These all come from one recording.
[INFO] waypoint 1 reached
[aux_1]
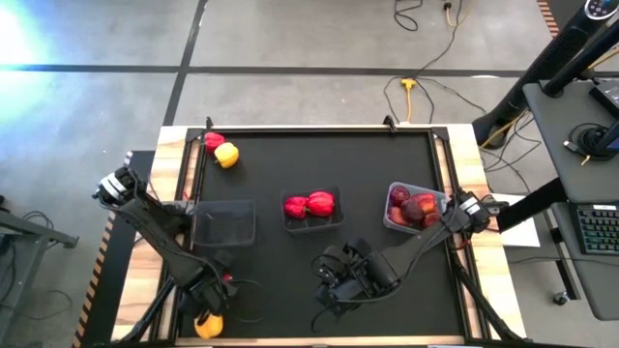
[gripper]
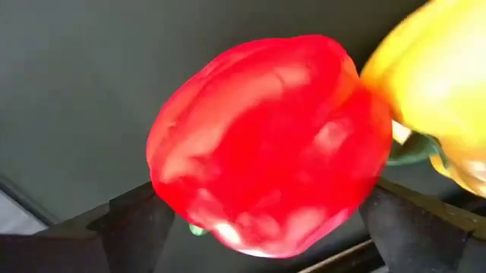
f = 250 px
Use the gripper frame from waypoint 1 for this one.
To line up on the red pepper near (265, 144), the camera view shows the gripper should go up.
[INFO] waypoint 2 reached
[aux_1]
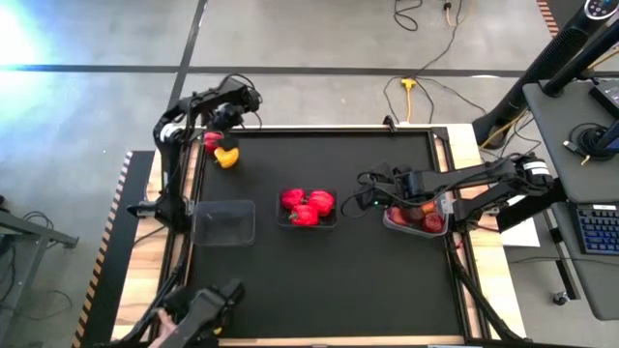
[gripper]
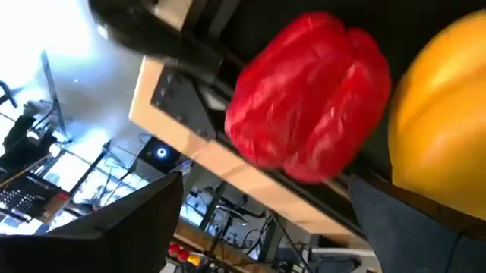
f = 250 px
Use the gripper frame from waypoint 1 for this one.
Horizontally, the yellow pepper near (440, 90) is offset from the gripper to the right.
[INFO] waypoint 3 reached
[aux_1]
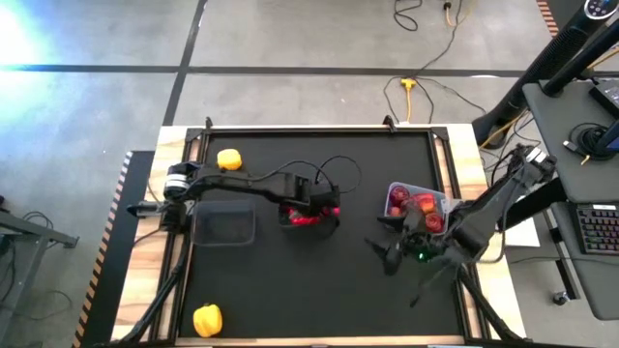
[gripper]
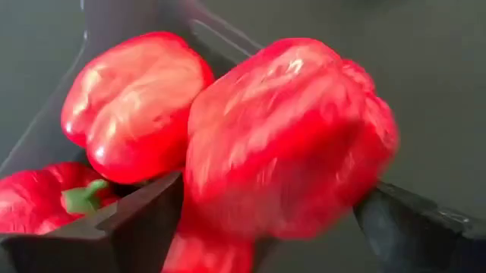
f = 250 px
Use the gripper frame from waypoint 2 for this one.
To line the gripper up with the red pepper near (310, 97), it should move 0.017 m right and 0.037 m up.
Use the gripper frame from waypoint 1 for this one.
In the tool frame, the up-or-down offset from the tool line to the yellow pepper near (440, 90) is 0.043 m up.
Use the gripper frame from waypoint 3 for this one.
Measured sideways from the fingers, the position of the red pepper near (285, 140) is 0.002 m right.
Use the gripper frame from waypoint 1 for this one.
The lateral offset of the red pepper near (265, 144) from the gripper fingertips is 0.004 m left.
